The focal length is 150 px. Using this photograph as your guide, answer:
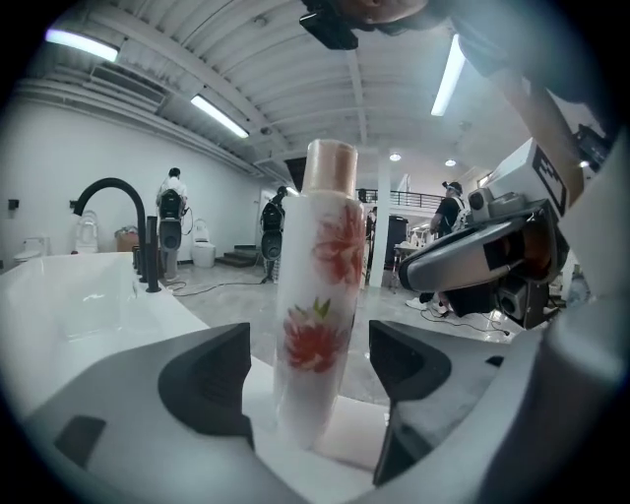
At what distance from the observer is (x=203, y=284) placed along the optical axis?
183.8 cm

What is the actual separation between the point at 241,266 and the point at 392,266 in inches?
128.53

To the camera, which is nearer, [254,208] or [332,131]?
[332,131]

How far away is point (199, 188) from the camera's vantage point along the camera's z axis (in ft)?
8.959

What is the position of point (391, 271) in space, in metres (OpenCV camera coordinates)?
(1.523, 0.368, 2.817)

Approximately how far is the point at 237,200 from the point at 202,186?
116.1 centimetres

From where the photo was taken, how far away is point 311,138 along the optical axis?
279.1cm

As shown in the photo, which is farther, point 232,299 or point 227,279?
point 227,279

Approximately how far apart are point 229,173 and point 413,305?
4.946 m

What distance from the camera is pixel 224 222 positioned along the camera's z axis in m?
3.623

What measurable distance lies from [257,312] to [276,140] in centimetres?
318.5

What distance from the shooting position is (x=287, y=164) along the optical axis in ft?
11.835

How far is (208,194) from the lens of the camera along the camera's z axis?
298.1 cm

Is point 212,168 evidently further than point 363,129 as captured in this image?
Yes

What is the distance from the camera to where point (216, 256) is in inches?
137.94

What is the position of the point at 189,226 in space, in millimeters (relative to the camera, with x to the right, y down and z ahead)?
(-2786, -579, 2694)

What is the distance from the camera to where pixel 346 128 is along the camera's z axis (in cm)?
238.3
